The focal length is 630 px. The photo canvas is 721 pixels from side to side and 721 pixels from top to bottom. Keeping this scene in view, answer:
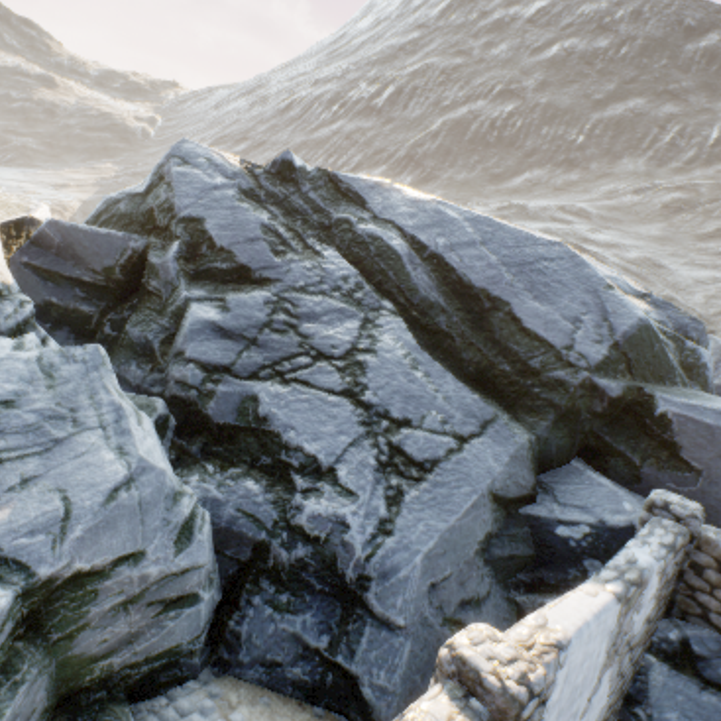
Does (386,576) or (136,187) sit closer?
(386,576)

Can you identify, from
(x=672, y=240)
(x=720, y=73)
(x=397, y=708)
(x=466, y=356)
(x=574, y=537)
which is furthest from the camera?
(x=720, y=73)

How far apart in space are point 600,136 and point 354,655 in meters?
77.4

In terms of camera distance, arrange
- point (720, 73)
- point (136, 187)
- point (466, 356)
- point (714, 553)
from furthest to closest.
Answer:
point (720, 73), point (136, 187), point (466, 356), point (714, 553)

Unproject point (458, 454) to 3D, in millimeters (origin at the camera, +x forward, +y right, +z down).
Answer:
(10327, 1448, 1375)

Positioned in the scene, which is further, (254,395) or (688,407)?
(688,407)

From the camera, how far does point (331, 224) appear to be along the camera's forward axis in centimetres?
1458

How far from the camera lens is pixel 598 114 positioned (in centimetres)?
7654

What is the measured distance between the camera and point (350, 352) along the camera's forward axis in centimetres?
1142

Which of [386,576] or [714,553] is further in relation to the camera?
[714,553]

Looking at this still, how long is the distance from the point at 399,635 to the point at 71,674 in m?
4.04

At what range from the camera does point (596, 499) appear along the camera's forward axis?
474 inches

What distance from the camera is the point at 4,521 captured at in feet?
22.0

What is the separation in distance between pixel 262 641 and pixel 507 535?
448 centimetres

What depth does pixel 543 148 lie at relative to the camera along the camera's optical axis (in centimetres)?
7509

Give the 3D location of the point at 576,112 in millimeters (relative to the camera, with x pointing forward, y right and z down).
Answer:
(77132, 26181, -30732)

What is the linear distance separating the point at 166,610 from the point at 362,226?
29.5ft

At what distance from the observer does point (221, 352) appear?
35.7ft

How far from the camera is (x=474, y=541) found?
33.0ft

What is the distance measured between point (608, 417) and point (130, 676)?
30.2 feet

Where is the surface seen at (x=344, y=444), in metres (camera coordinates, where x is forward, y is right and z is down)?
(9.98, -0.30, 1.23)

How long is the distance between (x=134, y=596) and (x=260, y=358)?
179 inches

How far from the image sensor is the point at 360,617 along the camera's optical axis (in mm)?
9063
